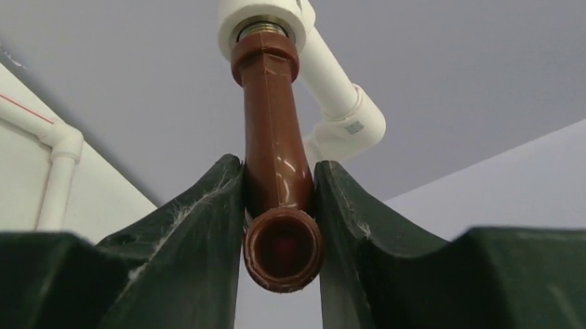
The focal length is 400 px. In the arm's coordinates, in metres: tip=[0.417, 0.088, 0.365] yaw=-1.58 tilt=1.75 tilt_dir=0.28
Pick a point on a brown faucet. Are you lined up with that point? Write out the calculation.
Brown faucet: pixel (283, 239)
Going straight down, the gripper lands: below the picture
Gap right in the picture ≈ -0.007 m
Gap up in the picture ≈ -0.043 m, after correcting for the viewing angle (in raw pixels, the point is above the landing spot)
Picture right, in the arm's axes = (cos(yaw), sin(yaw)) = (cos(-1.58), sin(-1.58)) = (-0.009, -1.000)
Picture up, in the arm's axes = (-sin(yaw), cos(yaw)) = (1.000, -0.009)
Move = gap right × picture right + gap up × picture up = -0.007 × (-0.009, -1.000) + (-0.043) × (1.000, -0.009) = (-0.043, 0.007) m
Goal = tip + move = (0.417, 0.088) + (-0.043, 0.007) = (0.374, 0.095) m
Distance to move = √((-0.043)² + 0.007²) = 0.044 m
Lined up (within 0.02 m)? 0.044 ≥ 0.02, so no
